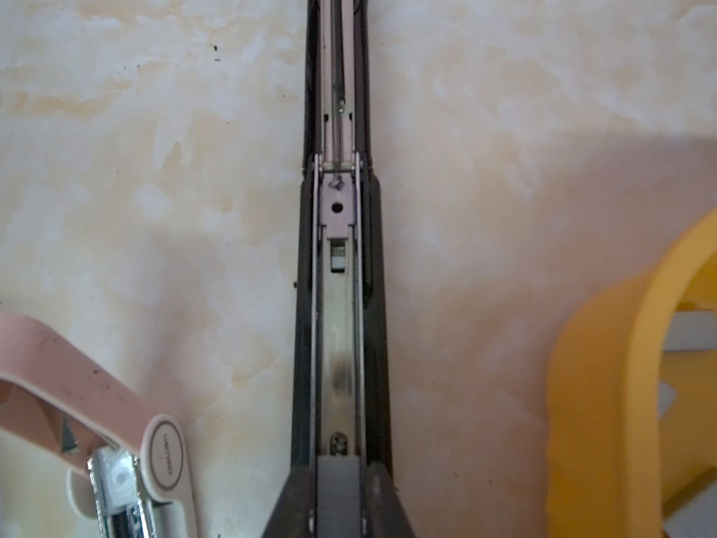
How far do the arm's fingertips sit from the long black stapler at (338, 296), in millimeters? about 49 millimeters
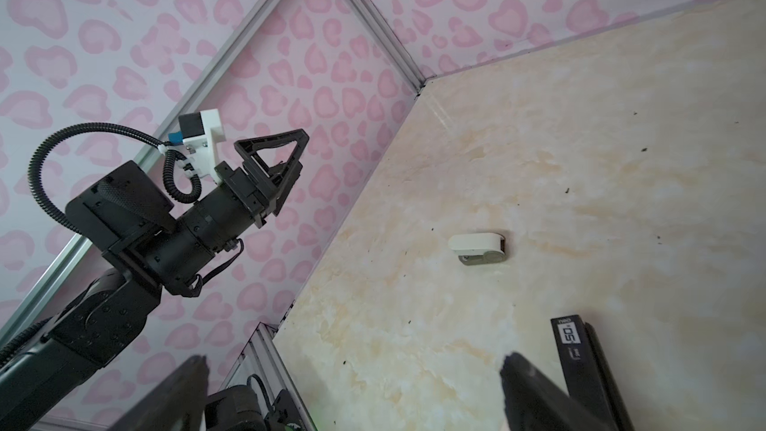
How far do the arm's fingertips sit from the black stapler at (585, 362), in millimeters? about 253 millimeters
